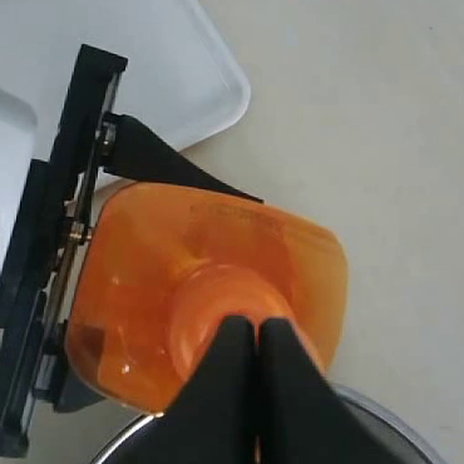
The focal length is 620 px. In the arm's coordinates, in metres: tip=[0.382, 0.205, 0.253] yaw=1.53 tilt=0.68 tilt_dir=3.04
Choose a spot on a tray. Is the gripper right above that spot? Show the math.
Tray: pixel (147, 50)
Going straight down, the gripper lands at: (226, 392)
Error right in the image ≈ -0.062 m
Error up in the image ≈ 0.228 m
Image right, in the arm's axes = (cos(yaw), sin(yaw)) = (cos(1.53), sin(1.53)) = (0.041, 0.999)
Image up, in the arm's axes = (-sin(yaw), cos(yaw)) = (-0.999, 0.041)
Move = error right * image right + error up * image up = -0.062 * (0.041, 0.999) + 0.228 * (-0.999, 0.041) = (-0.230, -0.053) m
New position = tip + move = (0.382, 0.205) + (-0.230, -0.053) = (0.152, 0.152) m
Length of the move = sqrt((-0.230)^2 + (-0.053)^2) = 0.236 m
Lined up (within 0.02 m)? 0.236 >= 0.02, so no
